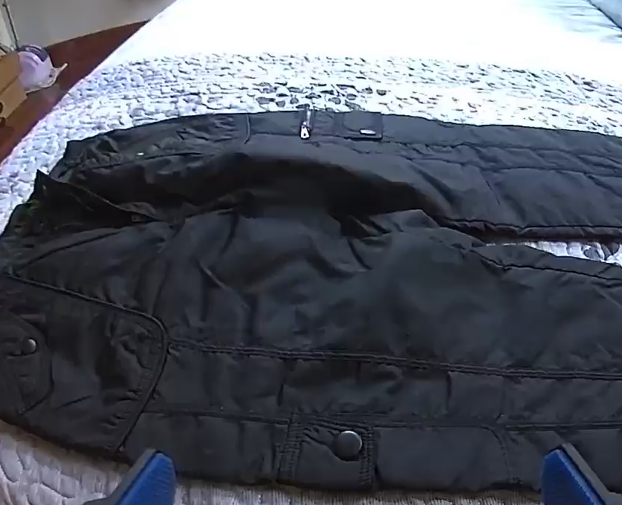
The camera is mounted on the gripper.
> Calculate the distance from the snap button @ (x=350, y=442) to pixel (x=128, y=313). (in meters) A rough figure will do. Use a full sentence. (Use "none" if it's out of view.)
The distance separating the snap button @ (x=350, y=442) and pixel (x=128, y=313) is roughly 0.20 m.
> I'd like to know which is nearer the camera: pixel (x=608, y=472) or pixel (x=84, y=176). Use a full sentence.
For pixel (x=608, y=472) versus pixel (x=84, y=176), closer to the camera is pixel (x=608, y=472).
